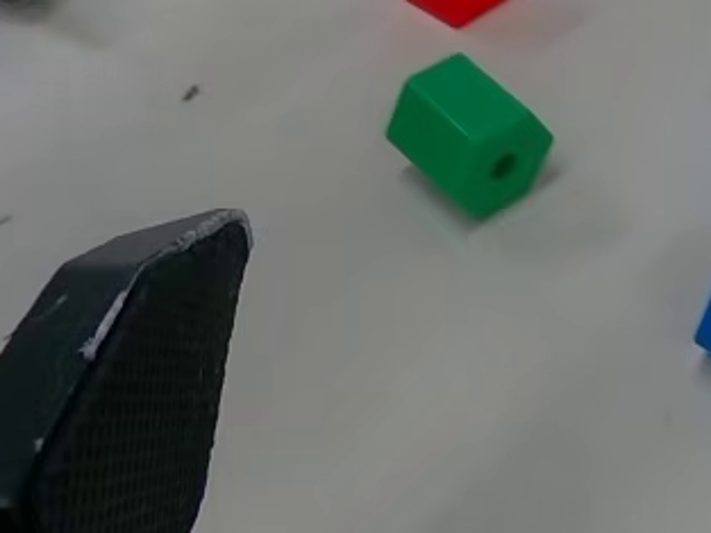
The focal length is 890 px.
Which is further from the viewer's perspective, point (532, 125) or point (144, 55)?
point (144, 55)

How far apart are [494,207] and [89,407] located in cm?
16.1

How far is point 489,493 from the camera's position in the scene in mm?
171

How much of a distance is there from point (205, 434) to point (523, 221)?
0.138 m

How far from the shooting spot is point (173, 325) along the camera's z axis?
3.26 inches

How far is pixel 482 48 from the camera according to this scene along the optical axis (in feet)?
0.877

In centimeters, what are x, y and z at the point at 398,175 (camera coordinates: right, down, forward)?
(1.2, -2.4, 23.4)

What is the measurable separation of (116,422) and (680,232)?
0.562 feet

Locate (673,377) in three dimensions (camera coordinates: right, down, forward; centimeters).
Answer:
(6.7, 2.4, 18.4)

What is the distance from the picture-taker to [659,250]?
8.17 inches

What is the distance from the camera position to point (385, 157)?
9.41 inches

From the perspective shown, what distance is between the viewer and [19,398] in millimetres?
66

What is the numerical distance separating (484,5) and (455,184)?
0.308 ft

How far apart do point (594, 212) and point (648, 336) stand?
3.9 cm

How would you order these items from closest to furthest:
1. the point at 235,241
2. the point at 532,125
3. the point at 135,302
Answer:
the point at 135,302 → the point at 235,241 → the point at 532,125

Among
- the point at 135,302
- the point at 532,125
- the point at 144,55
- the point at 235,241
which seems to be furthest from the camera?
the point at 144,55

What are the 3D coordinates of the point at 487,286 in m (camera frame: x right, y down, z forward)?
(0.031, 0.005, 0.207)

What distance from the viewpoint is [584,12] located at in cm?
27.5

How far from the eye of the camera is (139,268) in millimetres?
77

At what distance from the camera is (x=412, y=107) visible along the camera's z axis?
0.212 meters

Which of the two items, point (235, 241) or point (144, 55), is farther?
point (144, 55)

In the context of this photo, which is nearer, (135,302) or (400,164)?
(135,302)

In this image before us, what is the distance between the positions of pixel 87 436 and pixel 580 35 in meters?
0.236
